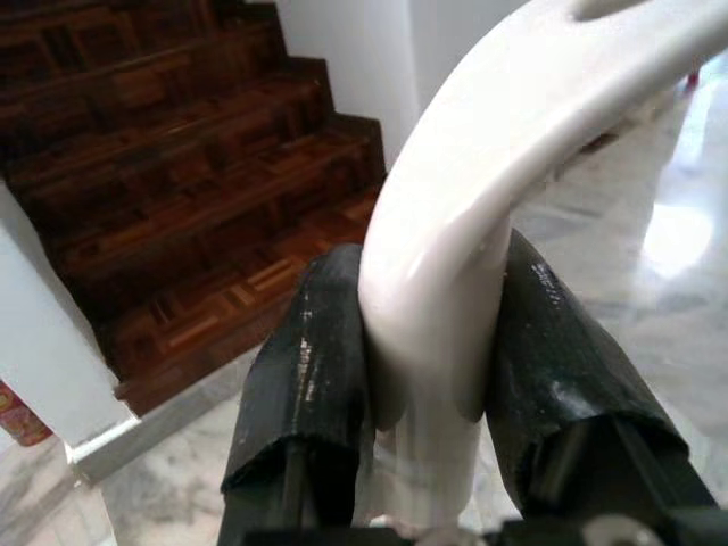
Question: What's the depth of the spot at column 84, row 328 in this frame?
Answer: I'd say 36.8 in.

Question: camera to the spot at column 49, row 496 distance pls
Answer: Its depth is about 38.6 in.

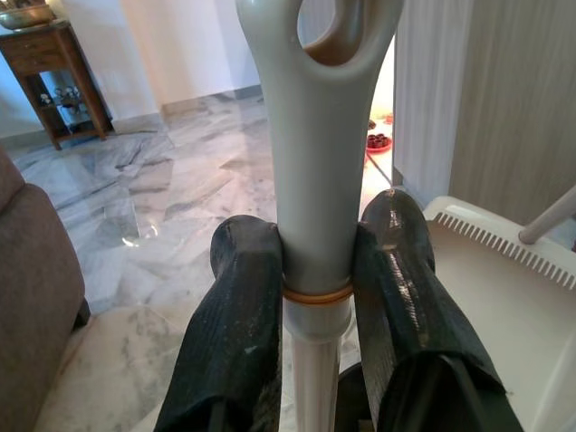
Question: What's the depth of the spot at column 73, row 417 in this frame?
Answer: I'd say 34.8 in.

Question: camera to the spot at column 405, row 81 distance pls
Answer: Its depth is about 45.9 in.

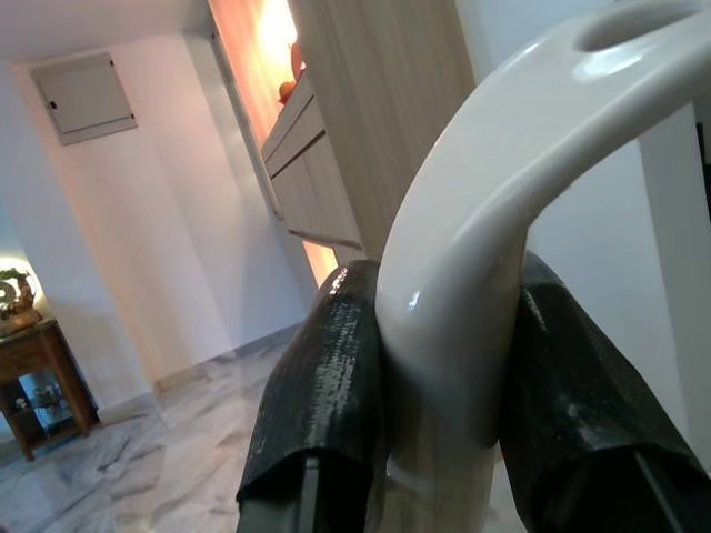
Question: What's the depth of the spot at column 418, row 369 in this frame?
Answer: I'd say 2.6 in.

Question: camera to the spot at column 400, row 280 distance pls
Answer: Its depth is about 2.5 in.

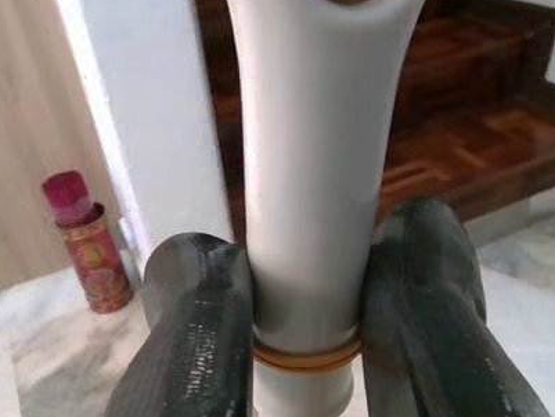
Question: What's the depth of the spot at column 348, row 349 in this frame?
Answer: I'd say 3.9 in.

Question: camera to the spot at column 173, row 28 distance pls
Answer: Its depth is about 30.6 in.

